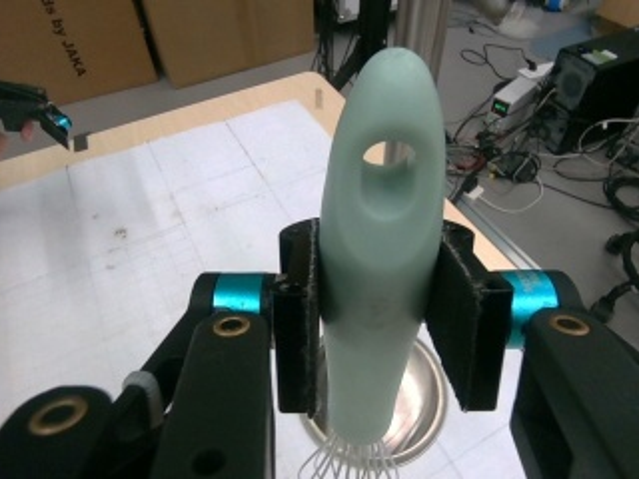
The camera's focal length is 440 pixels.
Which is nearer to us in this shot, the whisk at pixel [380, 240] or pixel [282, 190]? The whisk at pixel [380, 240].
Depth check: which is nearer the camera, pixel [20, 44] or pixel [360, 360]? Pixel [360, 360].
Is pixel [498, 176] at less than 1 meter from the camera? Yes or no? No.
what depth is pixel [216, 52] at 2.00 meters.
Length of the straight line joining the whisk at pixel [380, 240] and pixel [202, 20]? 2.09 meters.
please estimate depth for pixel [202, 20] 1.88 meters.
